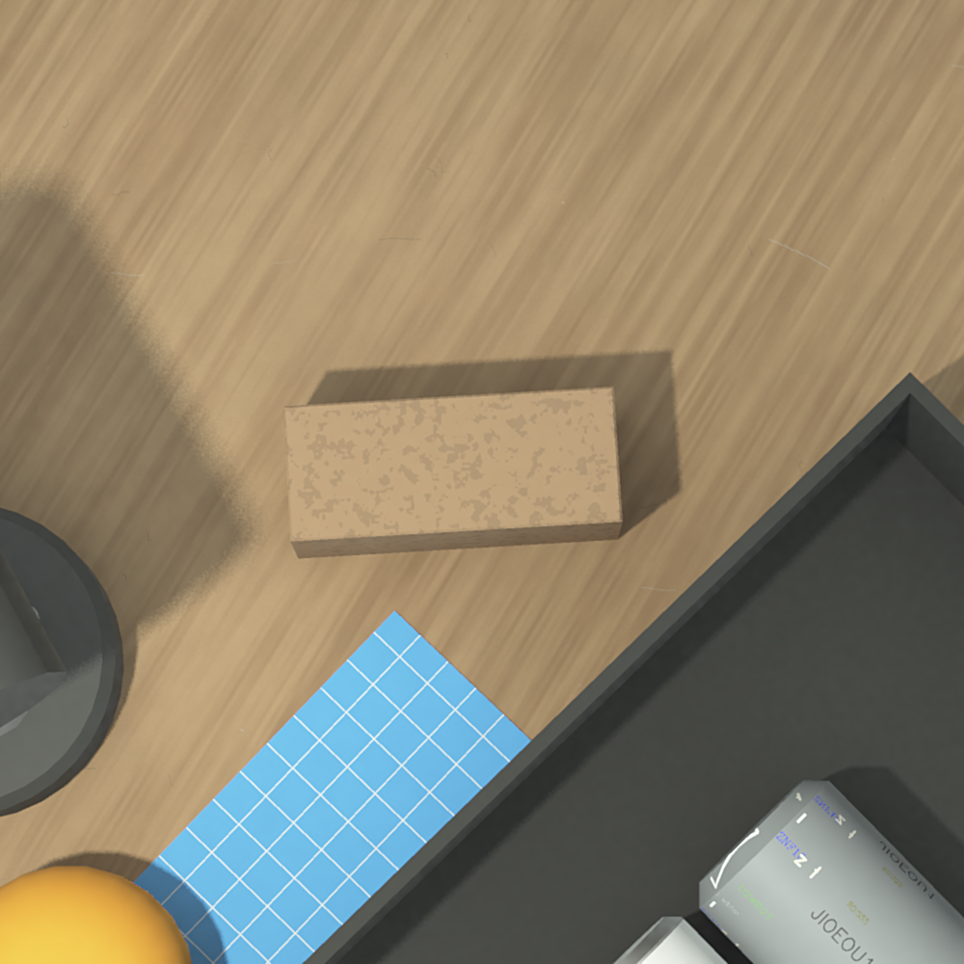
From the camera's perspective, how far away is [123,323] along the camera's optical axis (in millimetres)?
1213

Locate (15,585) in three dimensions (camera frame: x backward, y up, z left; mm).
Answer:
(-1003, -30, 136)

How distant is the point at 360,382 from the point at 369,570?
0.220 feet

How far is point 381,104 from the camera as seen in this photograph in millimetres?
1224

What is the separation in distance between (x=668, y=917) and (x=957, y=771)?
0.122m

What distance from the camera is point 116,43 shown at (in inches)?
48.35

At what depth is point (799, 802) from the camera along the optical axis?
1131 millimetres

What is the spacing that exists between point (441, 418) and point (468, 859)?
0.504 feet

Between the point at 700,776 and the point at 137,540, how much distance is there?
213 mm

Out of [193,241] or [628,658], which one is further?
[193,241]

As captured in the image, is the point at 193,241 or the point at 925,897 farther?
the point at 193,241

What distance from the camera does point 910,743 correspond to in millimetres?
1187

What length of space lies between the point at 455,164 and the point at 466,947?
0.277 meters

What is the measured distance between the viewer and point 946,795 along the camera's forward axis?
118.4 cm

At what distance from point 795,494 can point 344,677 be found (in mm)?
177

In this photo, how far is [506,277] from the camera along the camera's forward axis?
1215 millimetres

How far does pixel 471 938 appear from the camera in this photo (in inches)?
46.37

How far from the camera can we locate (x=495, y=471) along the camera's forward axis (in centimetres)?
115.5

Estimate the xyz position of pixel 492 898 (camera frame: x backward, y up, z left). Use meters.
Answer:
(-1.180, -0.144, -0.003)

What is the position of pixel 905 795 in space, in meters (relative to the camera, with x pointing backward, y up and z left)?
(-1.184, -0.108, -0.146)
